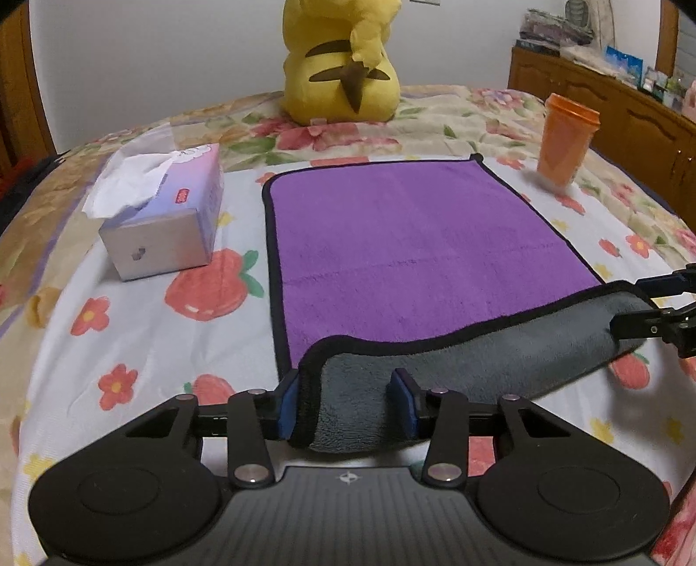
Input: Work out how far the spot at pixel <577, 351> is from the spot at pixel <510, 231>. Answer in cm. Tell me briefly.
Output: ~15.4 centimeters
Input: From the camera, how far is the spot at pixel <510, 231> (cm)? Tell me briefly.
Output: That's 29.3 centimeters.
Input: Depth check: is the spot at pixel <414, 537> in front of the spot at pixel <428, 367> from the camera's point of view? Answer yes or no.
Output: yes
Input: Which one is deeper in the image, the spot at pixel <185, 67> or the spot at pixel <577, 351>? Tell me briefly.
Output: The spot at pixel <185, 67> is more distant.
